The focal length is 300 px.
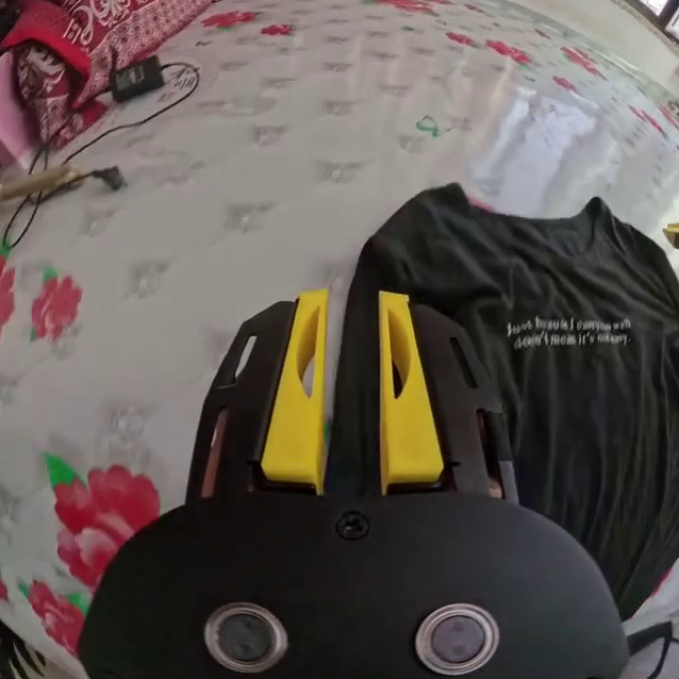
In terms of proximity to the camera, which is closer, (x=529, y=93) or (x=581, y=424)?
(x=581, y=424)

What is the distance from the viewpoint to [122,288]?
0.268 m

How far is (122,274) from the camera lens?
0.272 metres

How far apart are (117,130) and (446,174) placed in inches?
20.51

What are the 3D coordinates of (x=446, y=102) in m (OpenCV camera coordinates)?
(0.182, -0.401, 0.384)

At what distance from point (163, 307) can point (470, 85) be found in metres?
0.655

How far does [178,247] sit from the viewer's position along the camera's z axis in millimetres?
284

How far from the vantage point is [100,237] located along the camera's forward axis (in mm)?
280

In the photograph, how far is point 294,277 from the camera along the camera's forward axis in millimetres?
285

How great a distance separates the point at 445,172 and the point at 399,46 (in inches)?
16.81

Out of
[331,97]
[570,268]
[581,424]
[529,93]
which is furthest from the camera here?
[529,93]

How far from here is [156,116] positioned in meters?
0.335

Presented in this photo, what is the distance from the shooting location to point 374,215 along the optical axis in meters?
0.310

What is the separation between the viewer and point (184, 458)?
237 millimetres

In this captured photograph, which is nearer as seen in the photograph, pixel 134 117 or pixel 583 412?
pixel 583 412

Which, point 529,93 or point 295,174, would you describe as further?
point 529,93

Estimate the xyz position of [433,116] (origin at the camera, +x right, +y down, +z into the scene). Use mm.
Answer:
(147, -348, 369)

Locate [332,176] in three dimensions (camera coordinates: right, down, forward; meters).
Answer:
(-0.010, -0.194, 0.321)

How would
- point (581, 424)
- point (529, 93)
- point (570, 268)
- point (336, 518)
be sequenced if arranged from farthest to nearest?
point (529, 93) → point (570, 268) → point (581, 424) → point (336, 518)

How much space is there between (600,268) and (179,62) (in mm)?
850

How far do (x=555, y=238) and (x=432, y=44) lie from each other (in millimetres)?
587

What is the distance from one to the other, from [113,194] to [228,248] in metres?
0.203

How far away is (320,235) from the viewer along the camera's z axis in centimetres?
29.9
